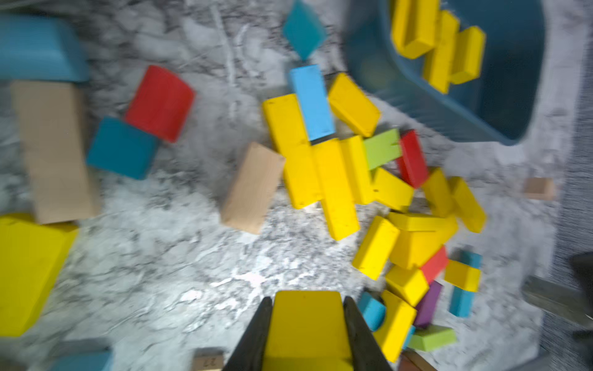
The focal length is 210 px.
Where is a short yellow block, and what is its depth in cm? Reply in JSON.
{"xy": [355, 110], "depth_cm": 19.7}
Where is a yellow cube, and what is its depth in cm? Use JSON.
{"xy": [406, 281], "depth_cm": 22.7}
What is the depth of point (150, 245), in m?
0.150
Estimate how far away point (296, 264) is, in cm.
19.9
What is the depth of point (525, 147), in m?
0.361
